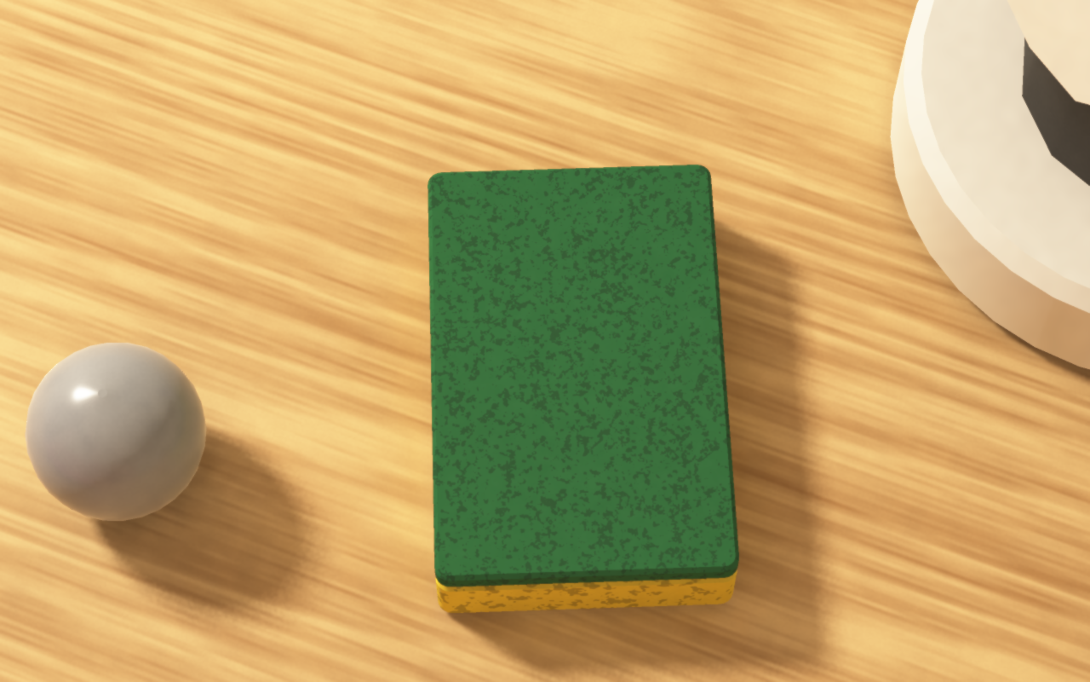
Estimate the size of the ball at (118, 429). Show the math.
Physical span ≈ 4.2 cm
Edges: (32, 465), (198, 397)
Apparent span = √((198 − 32)² + (465 − 397)²) = 179 px
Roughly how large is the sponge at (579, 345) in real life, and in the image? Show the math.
Physical span ≈ 11.2 cm
Edges: (574, 168), (588, 607)
Apparent span = √((588 − 574)² + (607 − 168)²) = 439 px
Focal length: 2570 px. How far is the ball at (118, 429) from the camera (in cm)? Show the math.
Depth = focal length × physical span ÷ apparent span = 2570 × 4.2 ÷ 179 = 60.3 cm
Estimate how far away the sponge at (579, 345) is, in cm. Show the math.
Depth = focal length × physical span ÷ apparent span = 2570 × 11.2 ÷ 439 = 65.6 cm
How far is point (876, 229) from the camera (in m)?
0.665
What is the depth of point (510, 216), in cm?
63.9
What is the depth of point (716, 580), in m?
0.604
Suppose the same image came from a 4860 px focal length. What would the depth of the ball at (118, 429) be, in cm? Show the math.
Depth = focal length × physical span ÷ apparent span = 4860 × 4.2 ÷ 179 = 114.0 cm
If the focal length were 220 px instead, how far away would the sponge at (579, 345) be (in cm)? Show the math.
Depth = focal length × physical span ÷ apparent span = 220 × 11.2 ÷ 439 = 5.6 cm
